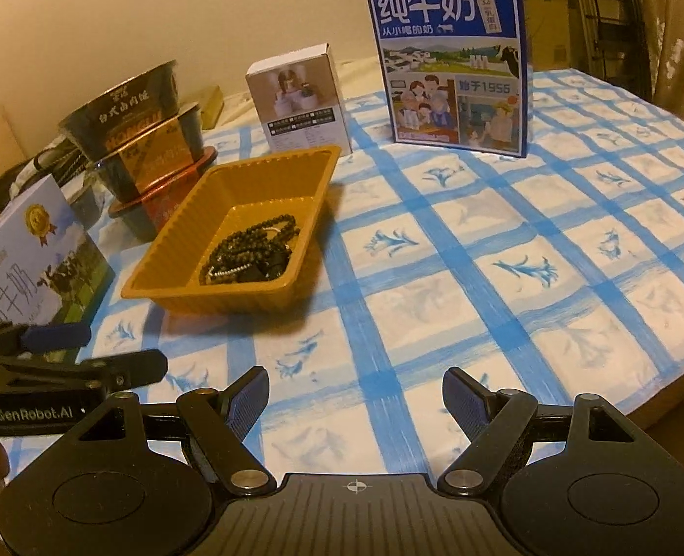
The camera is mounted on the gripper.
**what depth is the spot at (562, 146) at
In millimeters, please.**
479 millimetres

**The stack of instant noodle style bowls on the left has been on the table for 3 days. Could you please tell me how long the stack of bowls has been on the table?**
3 days.

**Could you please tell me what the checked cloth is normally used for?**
It is normally used to cover and protect a table.

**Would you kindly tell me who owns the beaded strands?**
The photo can't show who owns them.

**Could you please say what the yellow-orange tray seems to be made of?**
It seems to be made of plastic.

